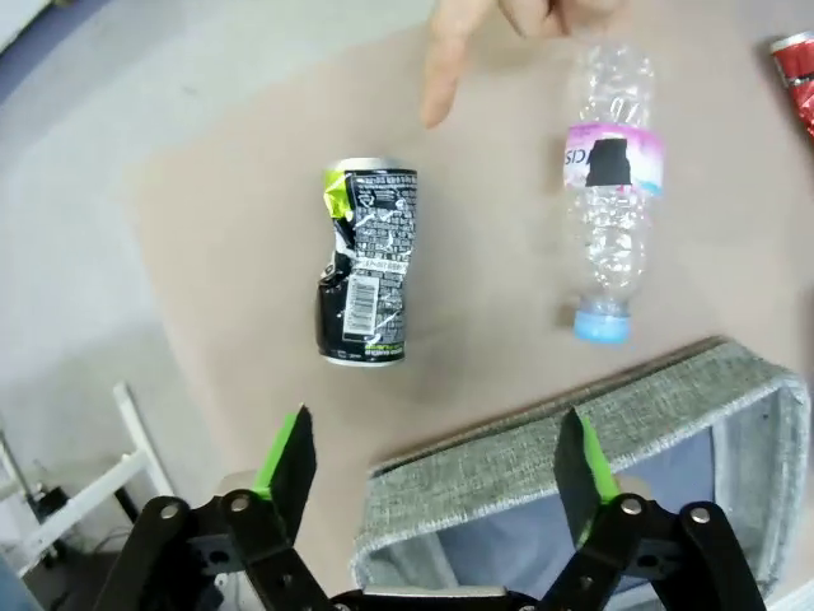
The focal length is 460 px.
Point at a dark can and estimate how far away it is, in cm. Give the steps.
Position in the image: (365, 261)
Opposite edges: (359, 366), (373, 158)
Size in pixels = √((373 - 359)² + (366 - 158)²) = 208 px
Actual size ≈ 10.8 cm
Distance = focal length × actual size / size in pixels = 460 × 10.8 / 208 = 23.9 cm
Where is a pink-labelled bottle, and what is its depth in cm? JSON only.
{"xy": [613, 191], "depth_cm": 21.4}
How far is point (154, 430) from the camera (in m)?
1.29
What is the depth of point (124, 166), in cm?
116.2
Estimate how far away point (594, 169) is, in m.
0.22
